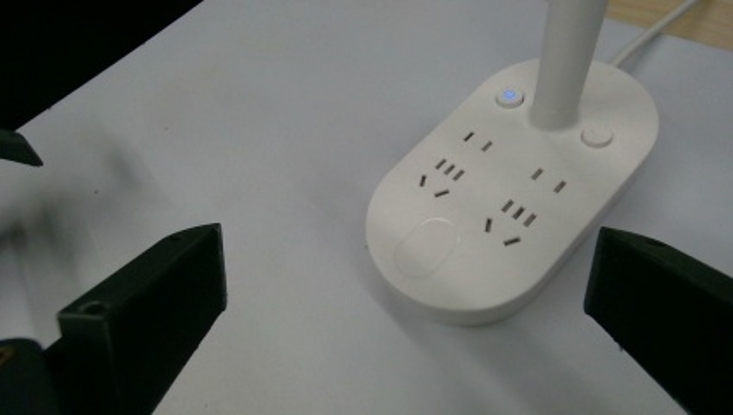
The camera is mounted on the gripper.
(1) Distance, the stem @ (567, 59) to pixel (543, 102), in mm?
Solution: 28 millimetres
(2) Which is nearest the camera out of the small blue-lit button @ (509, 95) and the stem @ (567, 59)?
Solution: the stem
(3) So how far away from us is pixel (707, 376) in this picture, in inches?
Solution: 2.6 inches
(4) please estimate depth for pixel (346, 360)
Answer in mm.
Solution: 201 millimetres
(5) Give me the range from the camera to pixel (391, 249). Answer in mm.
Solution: 192 millimetres
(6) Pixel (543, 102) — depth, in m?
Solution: 0.191 metres
